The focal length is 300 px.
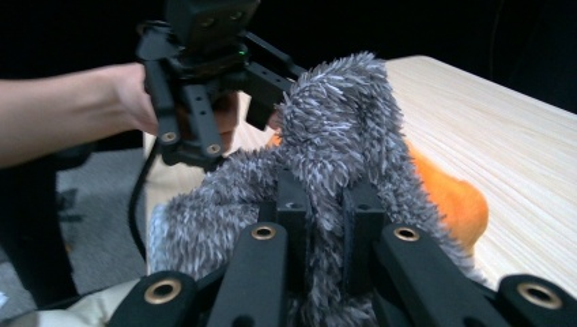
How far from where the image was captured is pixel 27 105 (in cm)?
23.9

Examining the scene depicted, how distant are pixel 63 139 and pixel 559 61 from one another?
1.63 meters

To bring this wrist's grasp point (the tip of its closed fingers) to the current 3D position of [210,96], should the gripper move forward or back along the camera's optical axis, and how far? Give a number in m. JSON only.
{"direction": "forward", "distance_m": 0.075}

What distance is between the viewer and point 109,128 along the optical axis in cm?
25.9

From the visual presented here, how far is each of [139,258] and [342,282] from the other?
1205 mm

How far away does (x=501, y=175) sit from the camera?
0.33 meters

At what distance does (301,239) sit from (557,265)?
28.3 cm

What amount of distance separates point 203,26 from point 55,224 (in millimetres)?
397

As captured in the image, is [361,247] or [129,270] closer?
[361,247]

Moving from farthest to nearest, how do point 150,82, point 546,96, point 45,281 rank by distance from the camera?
point 546,96, point 45,281, point 150,82

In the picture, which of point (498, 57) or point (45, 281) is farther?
point (498, 57)

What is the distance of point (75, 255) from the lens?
1.11 m

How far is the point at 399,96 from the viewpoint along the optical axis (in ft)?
1.67

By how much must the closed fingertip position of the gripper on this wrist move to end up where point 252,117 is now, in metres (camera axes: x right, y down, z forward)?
(-0.036, -0.040, 0.109)

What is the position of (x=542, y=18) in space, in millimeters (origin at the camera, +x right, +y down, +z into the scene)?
(1012, -577, 1173)

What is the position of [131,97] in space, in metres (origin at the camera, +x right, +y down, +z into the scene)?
(-0.121, -0.051, 0.227)

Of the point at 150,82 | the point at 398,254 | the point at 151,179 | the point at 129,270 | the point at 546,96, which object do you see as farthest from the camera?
the point at 546,96

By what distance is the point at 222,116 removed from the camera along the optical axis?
0.697ft

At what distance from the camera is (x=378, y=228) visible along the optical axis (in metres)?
0.07

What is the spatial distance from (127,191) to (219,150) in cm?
145.4

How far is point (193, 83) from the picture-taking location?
6.90 inches

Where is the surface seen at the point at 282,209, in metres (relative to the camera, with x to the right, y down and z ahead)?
(-0.001, 0.012, 0.075)

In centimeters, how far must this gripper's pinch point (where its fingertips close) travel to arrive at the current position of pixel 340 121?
3.1

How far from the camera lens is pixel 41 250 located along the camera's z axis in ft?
1.33

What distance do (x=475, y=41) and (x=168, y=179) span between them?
1353 mm

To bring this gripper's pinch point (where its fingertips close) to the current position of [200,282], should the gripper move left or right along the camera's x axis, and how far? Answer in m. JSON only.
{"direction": "left", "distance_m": 0.028}

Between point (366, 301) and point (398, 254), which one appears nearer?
point (398, 254)
